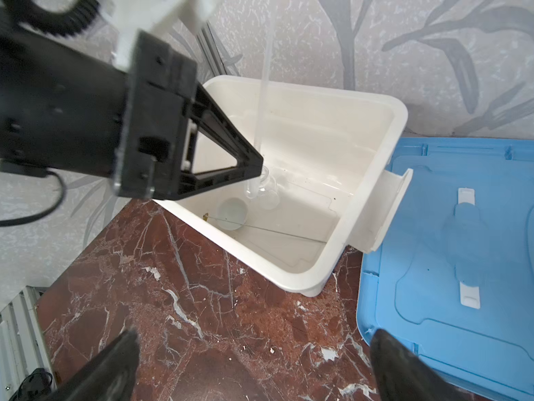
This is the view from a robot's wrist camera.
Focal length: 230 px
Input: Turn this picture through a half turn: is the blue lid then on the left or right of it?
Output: left
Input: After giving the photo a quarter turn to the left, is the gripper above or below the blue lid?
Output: below
